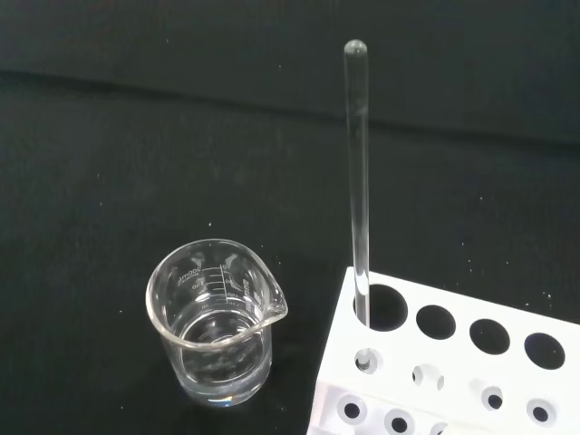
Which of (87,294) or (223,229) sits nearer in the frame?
(87,294)

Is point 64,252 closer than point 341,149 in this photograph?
Yes

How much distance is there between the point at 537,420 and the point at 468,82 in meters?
0.368

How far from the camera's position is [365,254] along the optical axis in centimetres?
28.0

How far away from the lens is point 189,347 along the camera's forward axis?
27.7 cm

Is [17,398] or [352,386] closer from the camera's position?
[352,386]

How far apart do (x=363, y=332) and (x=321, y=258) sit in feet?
0.446

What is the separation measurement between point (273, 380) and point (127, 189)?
8.03 inches

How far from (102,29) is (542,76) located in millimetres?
456

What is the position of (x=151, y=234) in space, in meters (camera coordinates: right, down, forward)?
(-0.111, 0.013, 0.437)

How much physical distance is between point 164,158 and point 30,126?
0.422 feet

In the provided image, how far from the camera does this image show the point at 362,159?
0.229 metres

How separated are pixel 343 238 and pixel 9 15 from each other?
448 millimetres

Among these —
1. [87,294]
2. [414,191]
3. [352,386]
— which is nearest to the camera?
[352,386]

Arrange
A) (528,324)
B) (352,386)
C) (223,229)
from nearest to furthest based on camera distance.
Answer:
1. (352,386)
2. (528,324)
3. (223,229)

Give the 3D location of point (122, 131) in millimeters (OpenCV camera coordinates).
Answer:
(-153, -78, 502)

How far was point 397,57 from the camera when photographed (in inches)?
22.65

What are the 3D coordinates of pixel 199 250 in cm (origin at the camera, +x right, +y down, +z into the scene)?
(-5.4, 1.9, 31.8)

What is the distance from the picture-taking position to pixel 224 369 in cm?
30.7

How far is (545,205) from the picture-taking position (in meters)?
0.463

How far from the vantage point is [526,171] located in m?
0.485

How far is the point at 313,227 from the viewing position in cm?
44.4

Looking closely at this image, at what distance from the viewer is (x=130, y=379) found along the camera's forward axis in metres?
0.367
